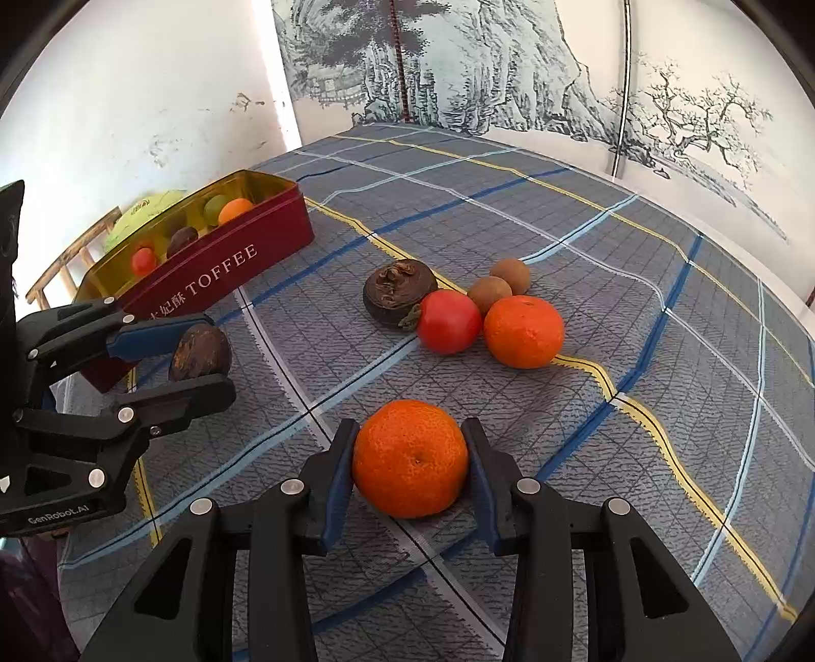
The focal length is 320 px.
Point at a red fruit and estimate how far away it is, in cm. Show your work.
Position in the image: (448, 327)
Endpoints: (444, 353), (455, 291)
Size in pixels = sqrt((455 - 444)^2 + (353 - 291)^2) = 63 px
Real size ≈ 3.0 cm
Depth = focal length * real size / size in pixels = 320 * 3.0 / 63 = 15.2 cm
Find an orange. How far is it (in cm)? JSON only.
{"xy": [411, 461], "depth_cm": 9.0}
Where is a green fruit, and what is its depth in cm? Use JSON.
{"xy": [216, 203], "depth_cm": 27.7}
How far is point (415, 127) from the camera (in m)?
0.541
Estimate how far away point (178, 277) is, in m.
0.171
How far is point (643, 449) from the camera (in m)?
0.109
